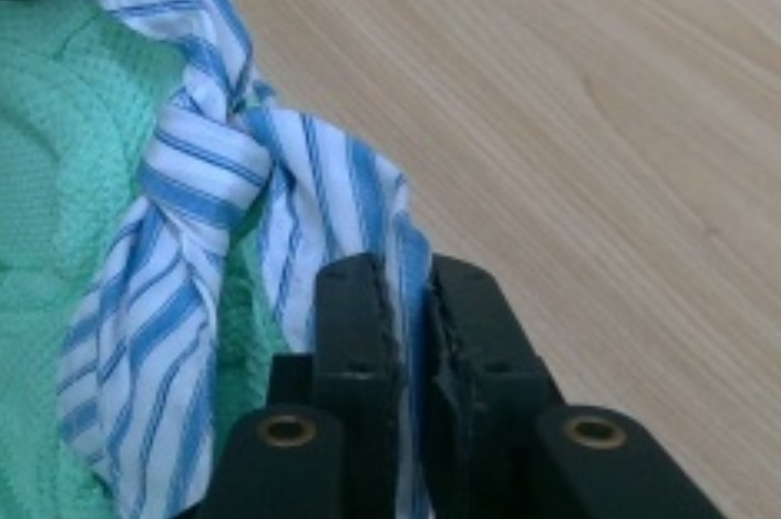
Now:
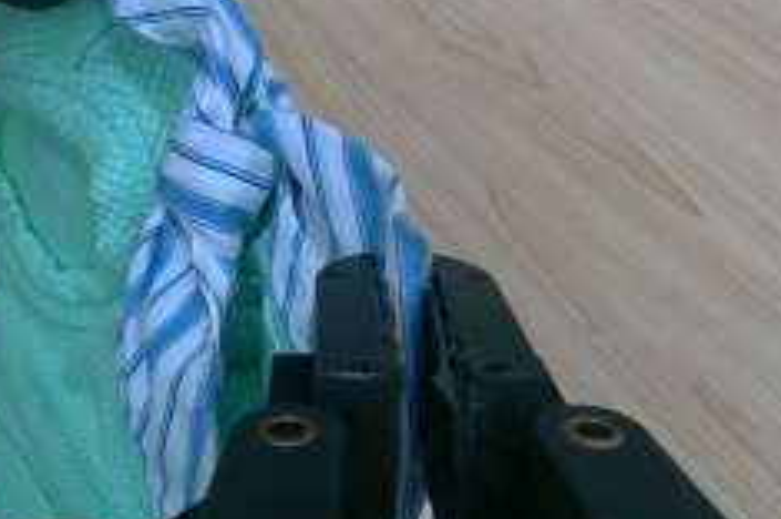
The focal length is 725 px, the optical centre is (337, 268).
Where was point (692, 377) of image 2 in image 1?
out of view
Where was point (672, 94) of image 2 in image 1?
out of view
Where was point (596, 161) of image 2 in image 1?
[707, 44]
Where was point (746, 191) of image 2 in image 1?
out of view
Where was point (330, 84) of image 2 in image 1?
out of view
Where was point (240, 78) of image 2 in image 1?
moved
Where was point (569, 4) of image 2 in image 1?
out of view
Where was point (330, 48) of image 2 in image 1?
out of view
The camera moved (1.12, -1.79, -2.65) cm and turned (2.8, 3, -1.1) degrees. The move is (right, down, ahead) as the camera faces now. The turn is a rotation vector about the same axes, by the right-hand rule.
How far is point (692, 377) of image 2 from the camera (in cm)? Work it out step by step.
In image 1: out of view, so can't triangulate
Depth ≈ 22.4 cm
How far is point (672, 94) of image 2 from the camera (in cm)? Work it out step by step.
In image 1: out of view, so can't triangulate
Depth ≈ 27.0 cm
